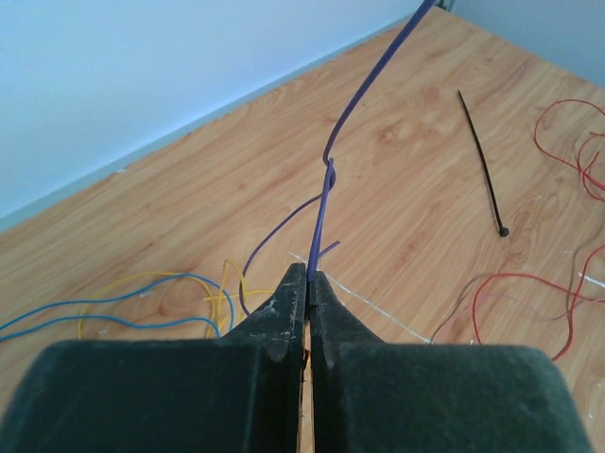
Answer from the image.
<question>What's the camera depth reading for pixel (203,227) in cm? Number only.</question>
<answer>33.9</answer>
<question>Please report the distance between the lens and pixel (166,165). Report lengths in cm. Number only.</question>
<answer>37.7</answer>
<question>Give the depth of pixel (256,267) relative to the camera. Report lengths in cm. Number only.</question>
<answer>32.3</answer>
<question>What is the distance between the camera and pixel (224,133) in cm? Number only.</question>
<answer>41.3</answer>
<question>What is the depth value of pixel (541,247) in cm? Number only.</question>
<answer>37.1</answer>
